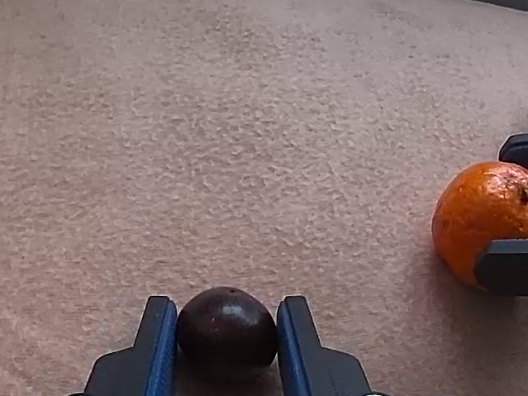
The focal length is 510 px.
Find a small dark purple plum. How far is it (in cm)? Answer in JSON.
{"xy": [225, 326], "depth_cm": 11.0}
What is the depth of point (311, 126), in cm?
17.9
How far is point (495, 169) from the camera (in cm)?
14.1
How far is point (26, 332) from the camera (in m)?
0.116
